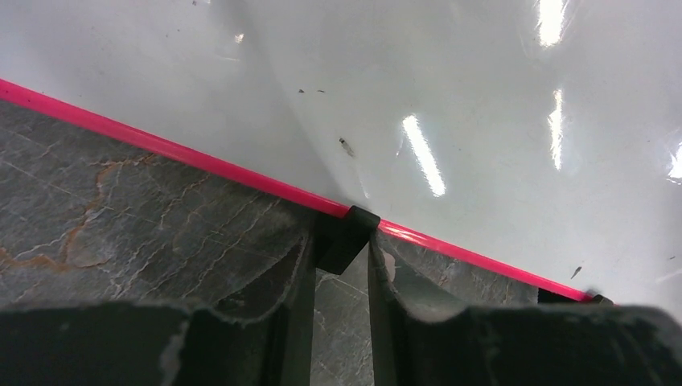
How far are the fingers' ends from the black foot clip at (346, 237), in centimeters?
roughly 0.9 centimetres
